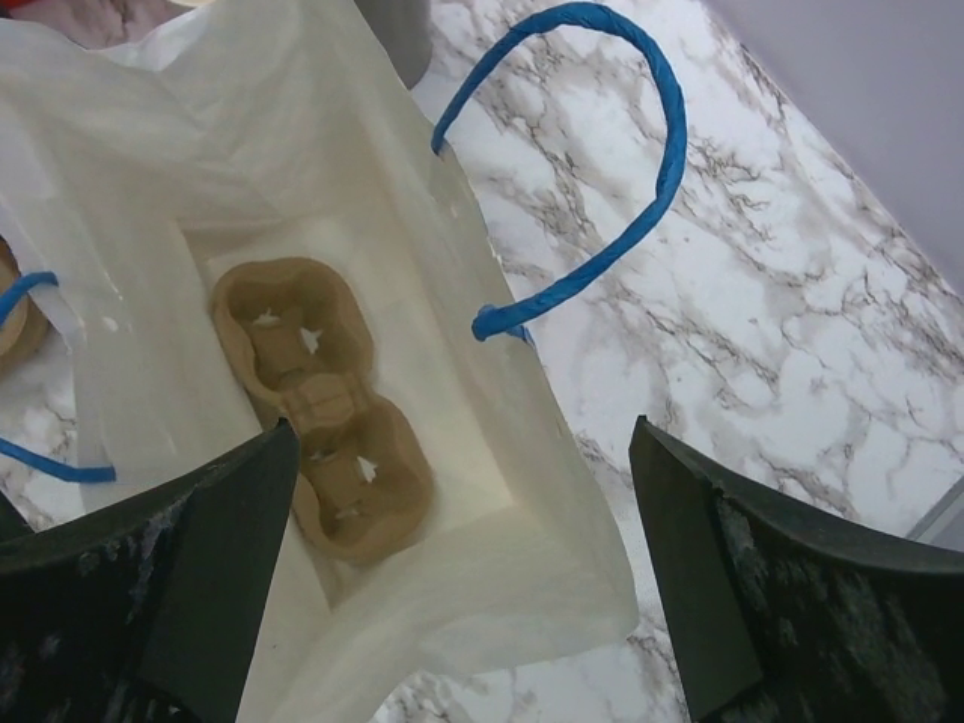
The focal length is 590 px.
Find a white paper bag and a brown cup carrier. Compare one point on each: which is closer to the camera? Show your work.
White paper bag: at (256, 131), depth ≈ 28.4 cm
Brown cup carrier: at (295, 339), depth ≈ 44.5 cm
Comparison: 28.4 < 44.5
Closer: white paper bag
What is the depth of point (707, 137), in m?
0.520
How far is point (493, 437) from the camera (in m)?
0.462
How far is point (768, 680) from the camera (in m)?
0.079
